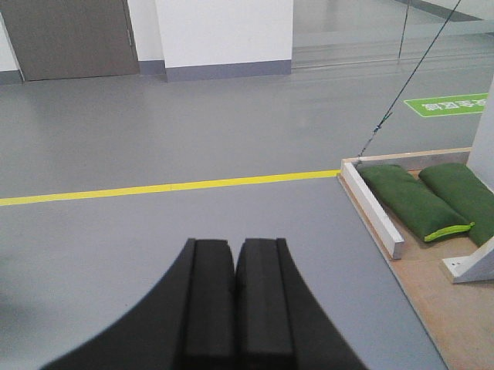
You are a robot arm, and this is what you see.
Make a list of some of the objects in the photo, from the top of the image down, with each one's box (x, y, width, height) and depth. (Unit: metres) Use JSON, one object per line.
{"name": "gray door", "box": [0, 0, 139, 81], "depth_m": 2.912}
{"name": "green sign", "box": [404, 93, 84, 25], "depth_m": 2.287}
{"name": "green fabric pillow", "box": [419, 163, 75, 83], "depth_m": 1.453}
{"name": "green fabric pillow", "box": [359, 165, 113, 77], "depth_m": 1.308}

